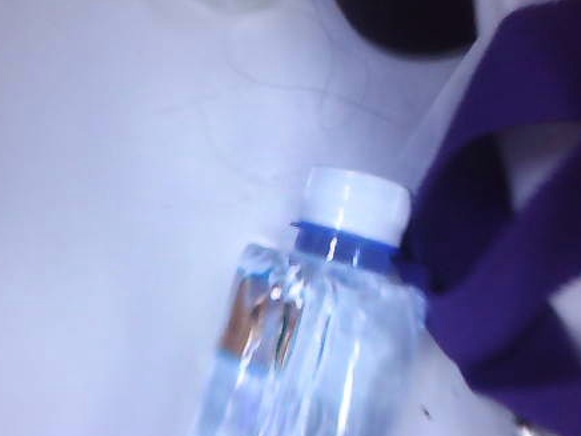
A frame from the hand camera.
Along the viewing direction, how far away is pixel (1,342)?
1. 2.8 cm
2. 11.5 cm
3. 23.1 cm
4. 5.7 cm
3.

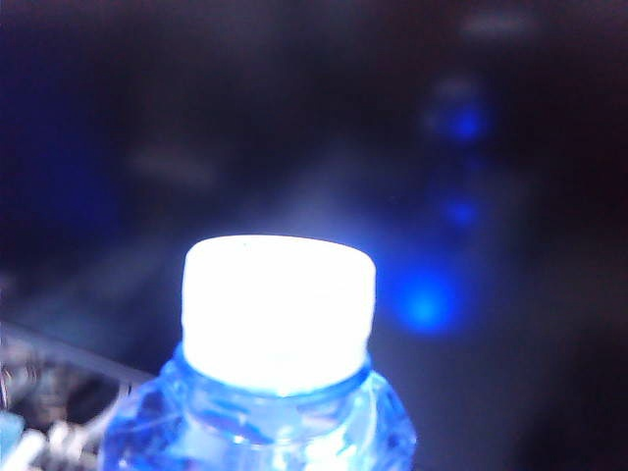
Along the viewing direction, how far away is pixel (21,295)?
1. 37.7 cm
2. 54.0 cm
1.

